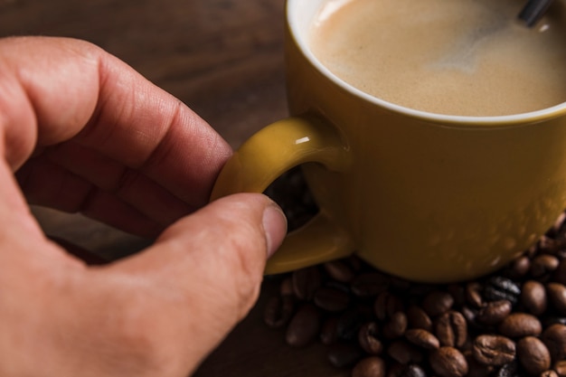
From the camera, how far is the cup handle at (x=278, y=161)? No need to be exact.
26 centimetres
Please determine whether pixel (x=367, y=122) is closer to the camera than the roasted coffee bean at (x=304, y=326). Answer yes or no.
yes
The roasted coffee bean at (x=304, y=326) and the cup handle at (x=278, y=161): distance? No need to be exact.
6 centimetres
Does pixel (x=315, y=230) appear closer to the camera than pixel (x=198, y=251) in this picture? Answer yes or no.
no
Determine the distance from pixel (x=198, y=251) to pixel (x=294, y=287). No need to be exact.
9 centimetres
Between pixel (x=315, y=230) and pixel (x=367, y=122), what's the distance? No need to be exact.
5 centimetres
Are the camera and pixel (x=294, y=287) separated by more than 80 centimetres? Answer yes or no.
no
